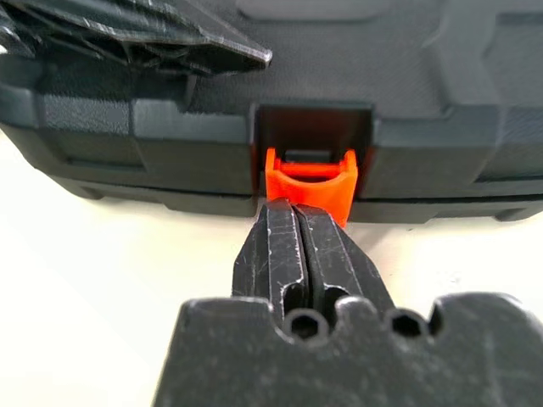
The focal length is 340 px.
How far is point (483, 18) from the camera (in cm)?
11.6
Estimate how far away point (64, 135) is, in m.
0.105
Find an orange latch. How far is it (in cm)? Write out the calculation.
Position in the image: (325, 186)
Edges: (267, 186), (355, 188)
Size in pixels = sqrt((355 - 267)^2 + (188 - 186)^2) = 88 px
True size ≈ 2.6 cm
Distance from the camera = focal length * true size / size in pixels = 340 * 2.6 / 88 = 10.0 cm
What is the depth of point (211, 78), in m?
0.105
